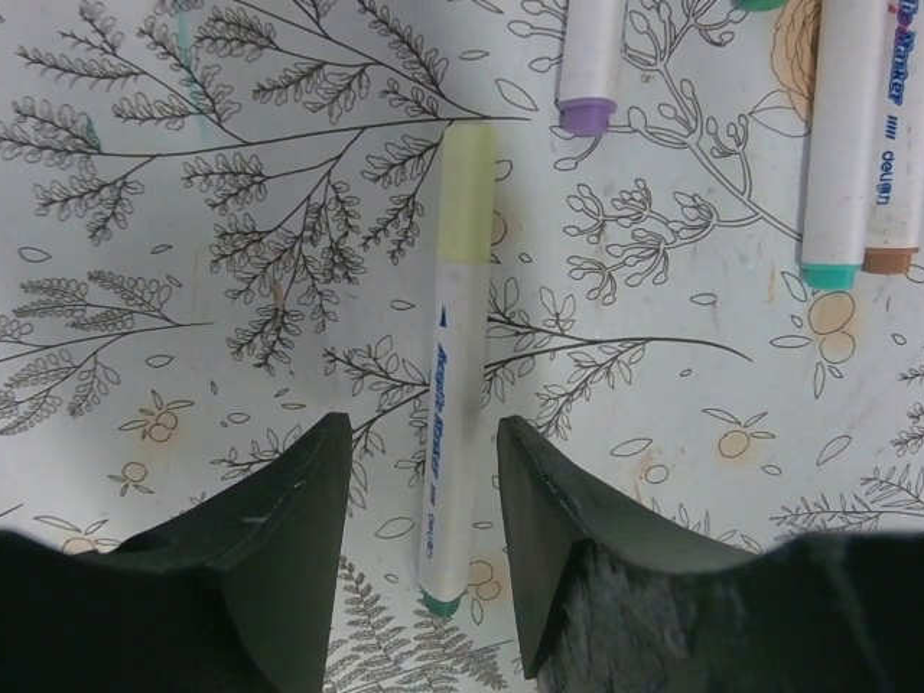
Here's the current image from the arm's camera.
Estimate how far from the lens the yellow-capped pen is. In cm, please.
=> 15.5 cm, roughly.
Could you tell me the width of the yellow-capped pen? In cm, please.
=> 1.3 cm wide.
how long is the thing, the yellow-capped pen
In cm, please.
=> Around 12.6 cm long.
